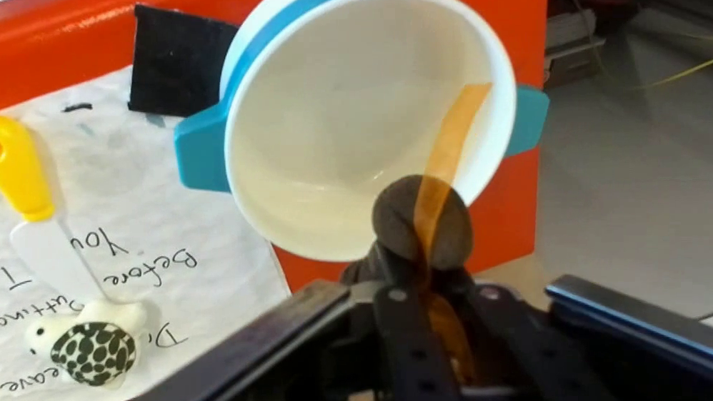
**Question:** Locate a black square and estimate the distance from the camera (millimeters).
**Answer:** [177, 62], 230 millimeters

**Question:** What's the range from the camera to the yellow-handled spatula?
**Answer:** 225 millimeters.

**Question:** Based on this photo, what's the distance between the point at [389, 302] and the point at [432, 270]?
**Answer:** 30 millimeters.

